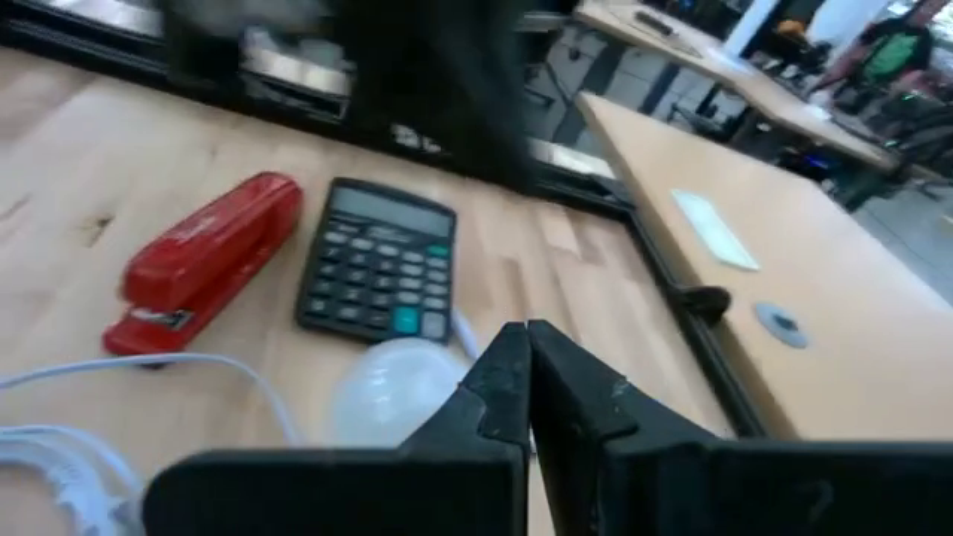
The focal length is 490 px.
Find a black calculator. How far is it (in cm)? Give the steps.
Location: (375, 295)
Endpoints: (310, 249), (451, 276)
Apparent size = sqrt((451 - 310)^2 + (276 - 249)^2) = 144 px
True size ≈ 11.6 cm
Distance = focal length * true size / apparent size = 490 * 11.6 / 144 = 39.5 cm
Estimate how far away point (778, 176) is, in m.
1.191
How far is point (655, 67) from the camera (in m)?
3.359
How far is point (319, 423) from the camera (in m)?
0.303
